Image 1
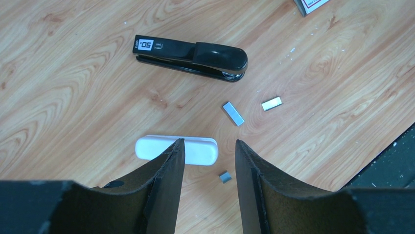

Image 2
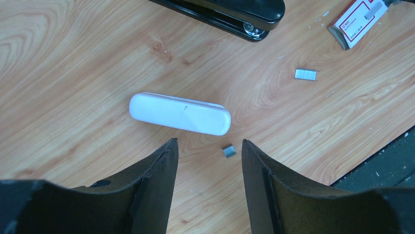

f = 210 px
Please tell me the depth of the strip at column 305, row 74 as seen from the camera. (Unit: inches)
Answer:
around 10.7 inches
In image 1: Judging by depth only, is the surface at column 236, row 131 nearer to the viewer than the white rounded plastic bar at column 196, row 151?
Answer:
no
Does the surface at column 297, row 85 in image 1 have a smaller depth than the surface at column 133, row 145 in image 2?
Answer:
no
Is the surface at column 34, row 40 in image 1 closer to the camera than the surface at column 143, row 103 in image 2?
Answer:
no
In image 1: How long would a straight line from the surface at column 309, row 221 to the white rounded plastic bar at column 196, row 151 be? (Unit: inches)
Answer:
around 8.4 inches
